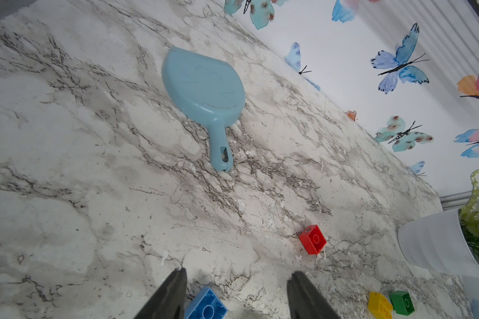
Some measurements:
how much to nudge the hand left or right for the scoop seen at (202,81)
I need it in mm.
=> Left: 52 millimetres.
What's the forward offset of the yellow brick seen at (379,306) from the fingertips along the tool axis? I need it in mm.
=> Approximately 128 millimetres.
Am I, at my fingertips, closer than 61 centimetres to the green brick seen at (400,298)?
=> Yes.
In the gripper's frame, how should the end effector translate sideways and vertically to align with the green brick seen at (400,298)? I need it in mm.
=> Right: 310 millimetres / down: 271 millimetres.
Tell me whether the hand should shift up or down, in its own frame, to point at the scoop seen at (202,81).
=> Up.
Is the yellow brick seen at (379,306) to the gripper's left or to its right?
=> Right.
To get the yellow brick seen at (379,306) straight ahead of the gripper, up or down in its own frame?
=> Down.
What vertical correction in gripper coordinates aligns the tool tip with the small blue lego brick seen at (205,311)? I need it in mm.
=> Down: 129 millimetres.
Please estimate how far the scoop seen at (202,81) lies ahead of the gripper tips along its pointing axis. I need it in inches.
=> Approximately 10.4 inches.
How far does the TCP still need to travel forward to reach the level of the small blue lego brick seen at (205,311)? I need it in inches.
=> Approximately 2.2 inches.
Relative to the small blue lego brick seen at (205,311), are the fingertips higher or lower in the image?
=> Higher.
